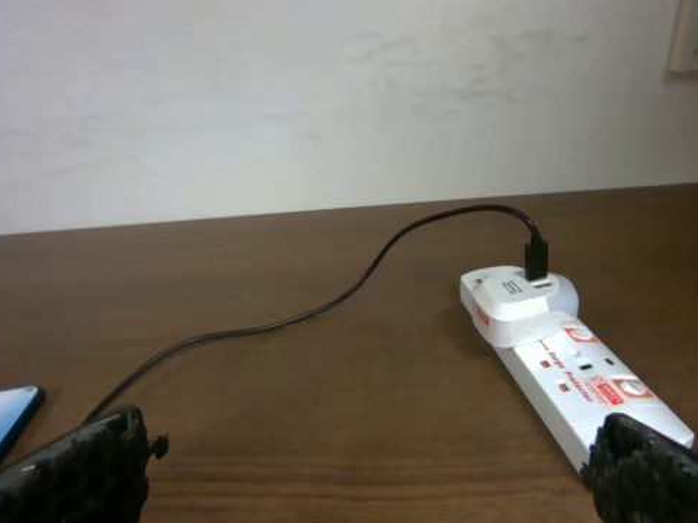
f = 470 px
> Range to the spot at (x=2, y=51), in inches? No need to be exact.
22
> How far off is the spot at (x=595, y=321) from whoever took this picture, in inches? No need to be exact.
15
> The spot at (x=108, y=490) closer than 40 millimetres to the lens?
no
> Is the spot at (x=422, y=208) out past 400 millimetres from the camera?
yes
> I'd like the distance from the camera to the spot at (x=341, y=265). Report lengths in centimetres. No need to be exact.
50
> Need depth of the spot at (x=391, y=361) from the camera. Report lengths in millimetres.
361
